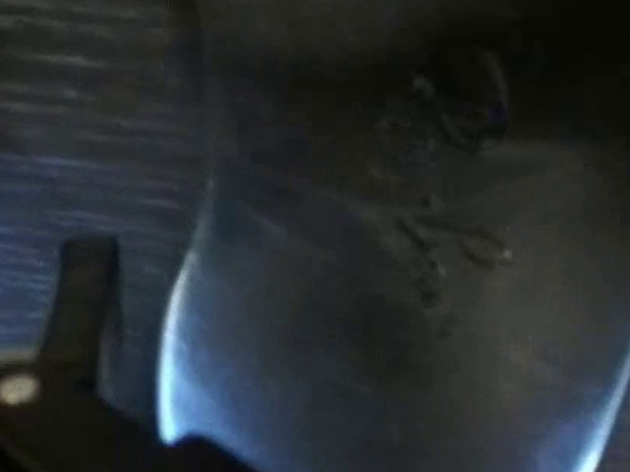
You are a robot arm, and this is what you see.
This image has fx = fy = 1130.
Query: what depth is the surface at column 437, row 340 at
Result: Roughly 169 mm.
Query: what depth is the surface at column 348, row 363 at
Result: Roughly 172 mm.
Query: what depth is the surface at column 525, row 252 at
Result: Roughly 160 mm.
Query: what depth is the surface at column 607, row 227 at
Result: Roughly 158 mm.
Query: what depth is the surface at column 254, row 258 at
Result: Roughly 165 mm.
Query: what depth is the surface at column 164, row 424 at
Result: Roughly 190 mm.
